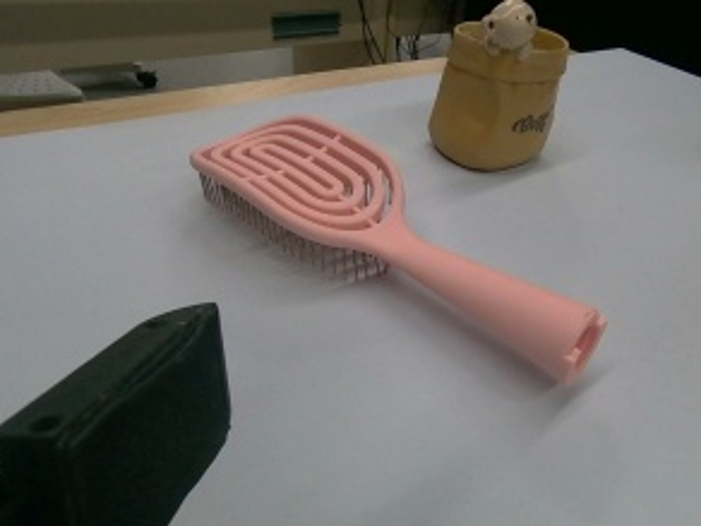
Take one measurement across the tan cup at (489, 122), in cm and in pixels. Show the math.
Physical span: about 7.3 cm
Edges: (478, 169), (508, 51)
Apparent span = sqrt((508 - 478)^2 + (169 - 51)^2) = 122 px
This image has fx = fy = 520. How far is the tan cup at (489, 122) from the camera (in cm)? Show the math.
Depth = focal length * physical span / apparent span = 520 * 7.3 / 122 = 31.1 cm
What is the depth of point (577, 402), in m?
0.203
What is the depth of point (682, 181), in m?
0.378
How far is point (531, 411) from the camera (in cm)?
19.7
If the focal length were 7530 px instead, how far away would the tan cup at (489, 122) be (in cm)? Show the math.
Depth = focal length * physical span / apparent span = 7530 * 7.3 / 122 = 450.6 cm
